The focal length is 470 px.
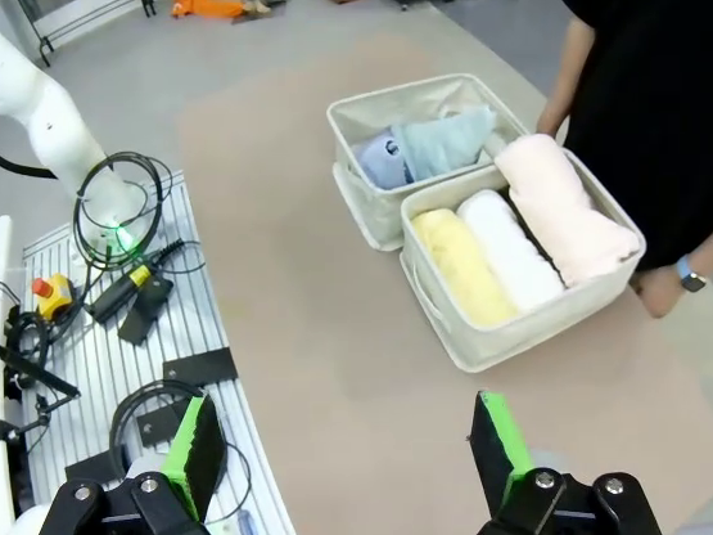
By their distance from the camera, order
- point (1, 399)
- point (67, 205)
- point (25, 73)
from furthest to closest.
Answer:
point (67, 205)
point (1, 399)
point (25, 73)

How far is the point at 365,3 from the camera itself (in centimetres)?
289.8

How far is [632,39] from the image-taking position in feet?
1.667

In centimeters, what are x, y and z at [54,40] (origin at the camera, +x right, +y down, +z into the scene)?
(-268.4, -202.4, 317.9)

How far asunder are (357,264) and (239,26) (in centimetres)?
291.6

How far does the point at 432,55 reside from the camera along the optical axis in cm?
246.4

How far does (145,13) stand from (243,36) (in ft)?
4.469

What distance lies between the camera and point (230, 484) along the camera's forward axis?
695 millimetres

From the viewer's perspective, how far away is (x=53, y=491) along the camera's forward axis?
2.238ft

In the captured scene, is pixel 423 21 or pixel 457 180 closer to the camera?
pixel 457 180

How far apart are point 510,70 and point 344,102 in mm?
2002

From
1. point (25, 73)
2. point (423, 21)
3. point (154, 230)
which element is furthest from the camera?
point (423, 21)

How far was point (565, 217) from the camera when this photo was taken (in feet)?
1.802

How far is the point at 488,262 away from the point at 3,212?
280.7cm

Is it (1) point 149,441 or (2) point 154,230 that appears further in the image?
(2) point 154,230

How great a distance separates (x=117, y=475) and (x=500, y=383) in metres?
0.656

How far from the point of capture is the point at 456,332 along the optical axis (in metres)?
0.548

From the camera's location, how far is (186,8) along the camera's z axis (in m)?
3.145

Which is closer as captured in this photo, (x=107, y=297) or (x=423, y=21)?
(x=107, y=297)

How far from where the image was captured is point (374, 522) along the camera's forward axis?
519mm

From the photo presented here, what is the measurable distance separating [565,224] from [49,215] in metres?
2.490

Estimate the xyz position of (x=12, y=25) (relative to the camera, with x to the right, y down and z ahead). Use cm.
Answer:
(-287.1, -202.9, 273.4)

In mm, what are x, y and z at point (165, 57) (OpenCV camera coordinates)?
(-1334, -1469, 2840)
